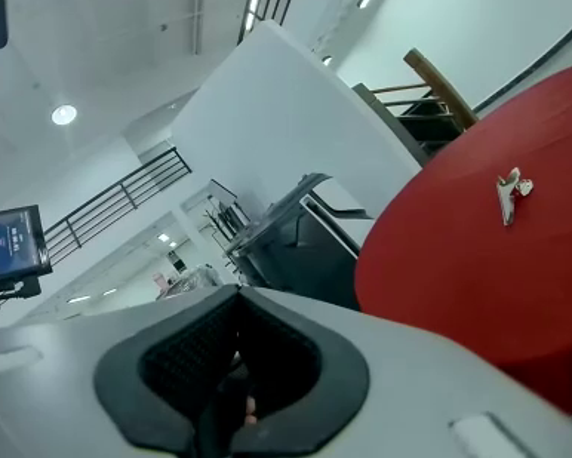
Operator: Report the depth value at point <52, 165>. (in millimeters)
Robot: ~3865 mm.
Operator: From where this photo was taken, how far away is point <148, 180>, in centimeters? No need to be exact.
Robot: ~471 cm.
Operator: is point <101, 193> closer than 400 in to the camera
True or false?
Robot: True.
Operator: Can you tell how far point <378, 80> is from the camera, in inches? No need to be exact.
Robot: ~135 in.
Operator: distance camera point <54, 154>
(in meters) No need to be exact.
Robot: ~3.72 m.
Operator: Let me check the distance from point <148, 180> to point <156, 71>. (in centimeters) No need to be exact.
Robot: ~317 cm.
